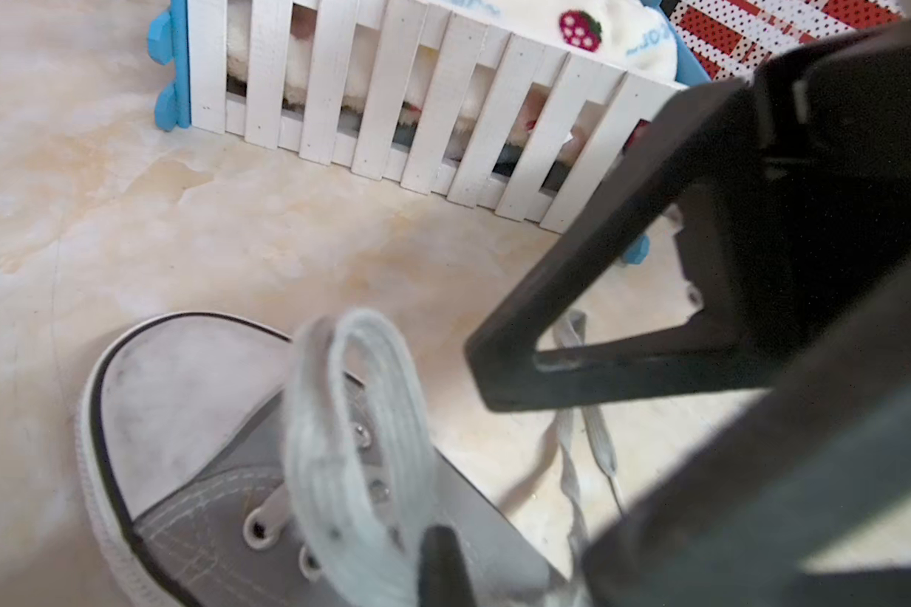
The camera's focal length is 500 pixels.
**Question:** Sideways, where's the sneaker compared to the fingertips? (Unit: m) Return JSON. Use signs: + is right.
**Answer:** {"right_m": -0.04}

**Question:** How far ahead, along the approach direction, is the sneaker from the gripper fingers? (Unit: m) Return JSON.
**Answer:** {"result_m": 0.02}

